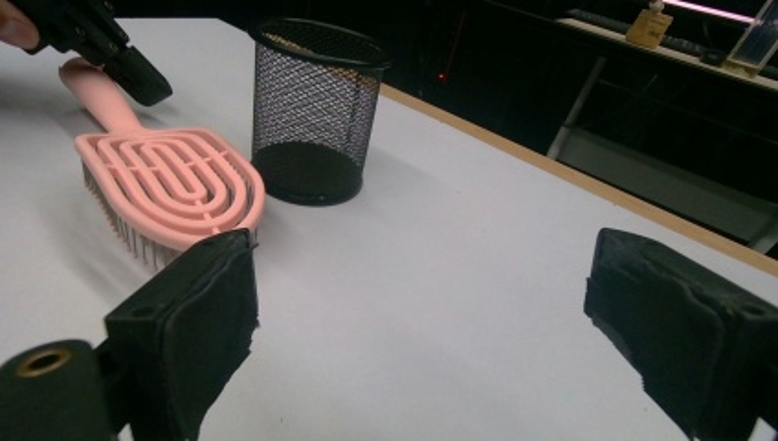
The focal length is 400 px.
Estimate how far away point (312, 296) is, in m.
0.208
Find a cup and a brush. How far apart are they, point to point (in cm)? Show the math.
Cup: pixel (316, 111), depth ≈ 23.2 cm
Brush: pixel (169, 180), depth ≈ 20.6 cm
Offset in the image plane ≈ 8.3 cm
Depth offset = 23.2 - 20.6 = 2.6 cm
Distance = sqrt(offset in the image plane^2 + depth offset^2) = sqrt(8.3^2 + 2.6^2) = 8.7 cm
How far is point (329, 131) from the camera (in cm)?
24.2
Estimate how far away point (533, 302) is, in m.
0.242
